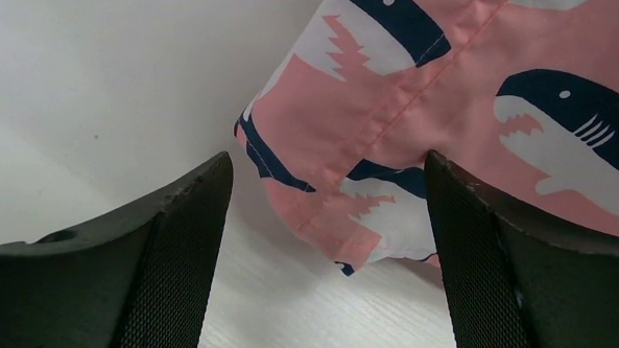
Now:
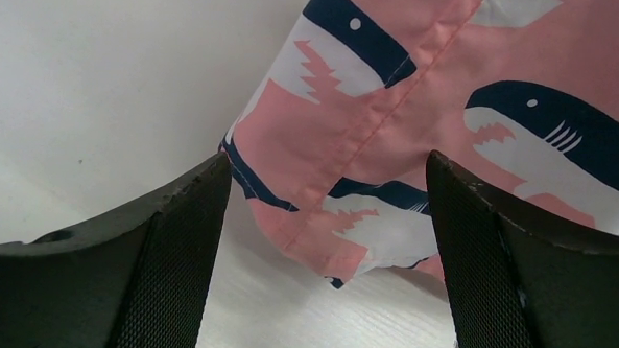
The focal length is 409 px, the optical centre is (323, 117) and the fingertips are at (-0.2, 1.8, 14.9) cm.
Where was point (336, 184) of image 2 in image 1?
[356, 166]
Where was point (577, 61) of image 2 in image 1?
[618, 55]
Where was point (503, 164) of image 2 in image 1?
[528, 158]
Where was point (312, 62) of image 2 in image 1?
[340, 37]
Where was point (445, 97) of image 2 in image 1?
[477, 82]
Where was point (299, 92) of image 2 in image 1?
[324, 68]
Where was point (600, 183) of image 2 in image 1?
out of view
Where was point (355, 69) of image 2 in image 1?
[385, 46]
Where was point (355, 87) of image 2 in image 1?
[384, 65]
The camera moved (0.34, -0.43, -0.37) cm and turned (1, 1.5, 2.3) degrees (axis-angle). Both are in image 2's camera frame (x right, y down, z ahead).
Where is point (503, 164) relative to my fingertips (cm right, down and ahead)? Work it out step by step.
Match in image 1: (528, 158)
Lens distortion: small
Corrected for the turn = (528, 158) rotated by (-1, -1.5, -2.3) degrees = (517, 157)
Parallax in x = 517 - 503 = 14 px
Pixels from centre = 517 - 323 = 194 px
Depth = (focal length * move right - pixels from centre * move ahead) / parallax = (409 * 0.34 - 194 * (-0.37)) / 14 = (139.06 - (-71.78)) / 14 = 210.84 / 14 = 15.1 cm
Right of the camera = (x - centre x) * depth / focal length = (503 - 323) * 15.1 / 409 = 6.6 cm
Down from the camera = (y - centre y) * depth / focal length = (164 - 117) * 15.1 / 409 = 1.7 cm
From the fingertips = (right, down, depth) - fingertips = (6.6, 1.7, 15.1) - (-0.2, 1.8, 14.9) = (6.8, -0.1, 0.2) cm
If I closed now, would that point be between the fingertips? no
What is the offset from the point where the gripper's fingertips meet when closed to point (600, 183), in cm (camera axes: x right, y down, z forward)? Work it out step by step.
Match in image 1: out of view, so can't triangulate
Estimated depth: about 14.3 cm
Right of the camera: about 9.9 cm
Down from the camera: about 2.3 cm
From the fingertips = (right, down, depth) - fingertips = (9.9, 2.3, 14.3) - (-0.2, 1.8, 14.9) = (10.1, 0.5, -0.6) cm
If I closed now, would that point be between the fingertips? no
